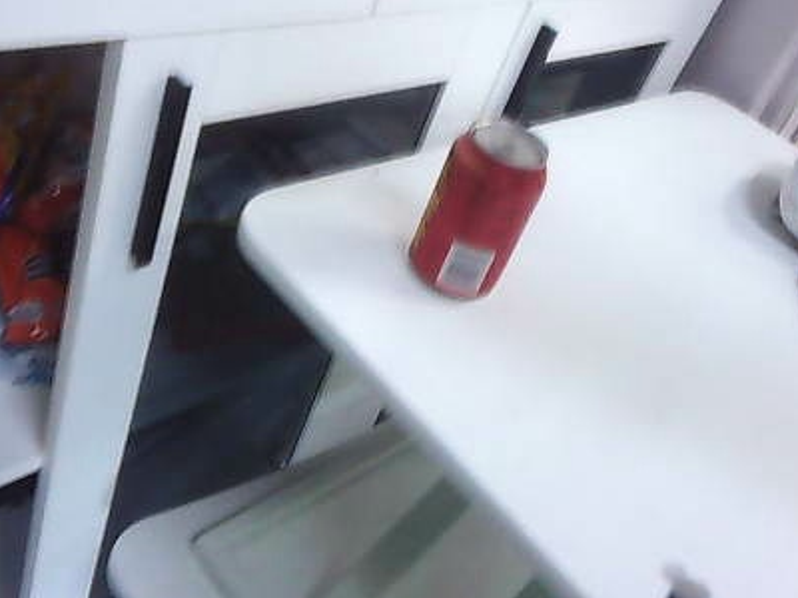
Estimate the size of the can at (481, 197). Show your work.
Actual size ≈ 11.7 cm
Opposite edges: (437, 287), (517, 127)
Apparent size = sqrt((517 - 437)^2 + (287 - 127)^2) = 179 px
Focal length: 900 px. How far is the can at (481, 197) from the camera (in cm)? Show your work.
Depth = focal length * actual size / apparent size = 900 * 11.7 / 179 = 58.8 cm
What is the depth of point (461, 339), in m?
0.582
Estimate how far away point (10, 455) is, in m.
0.743
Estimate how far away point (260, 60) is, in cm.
60.3
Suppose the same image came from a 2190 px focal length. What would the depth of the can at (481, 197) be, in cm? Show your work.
Depth = focal length * actual size / apparent size = 2190 * 11.7 / 179 = 143.1 cm
